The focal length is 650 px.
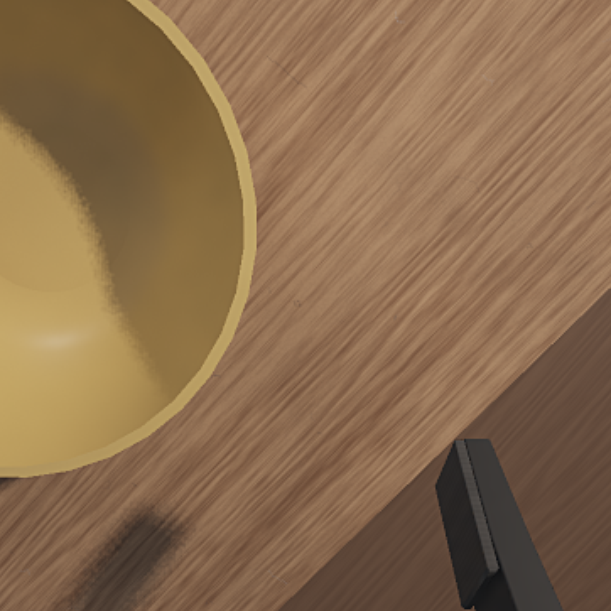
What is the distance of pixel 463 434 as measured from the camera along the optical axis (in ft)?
0.717

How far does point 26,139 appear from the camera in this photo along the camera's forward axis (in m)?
0.184

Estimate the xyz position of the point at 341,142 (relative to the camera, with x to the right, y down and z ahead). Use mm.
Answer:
(11, -49, 193)

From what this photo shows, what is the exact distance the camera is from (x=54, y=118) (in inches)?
7.21

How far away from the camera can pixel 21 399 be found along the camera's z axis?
0.600 ft

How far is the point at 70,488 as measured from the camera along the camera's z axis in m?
0.216

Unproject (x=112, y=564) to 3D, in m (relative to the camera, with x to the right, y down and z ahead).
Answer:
(-0.067, 0.089, 0.224)

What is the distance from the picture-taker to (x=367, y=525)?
0.225 metres

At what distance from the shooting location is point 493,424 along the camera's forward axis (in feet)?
0.716

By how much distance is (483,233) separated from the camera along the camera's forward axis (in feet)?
0.662
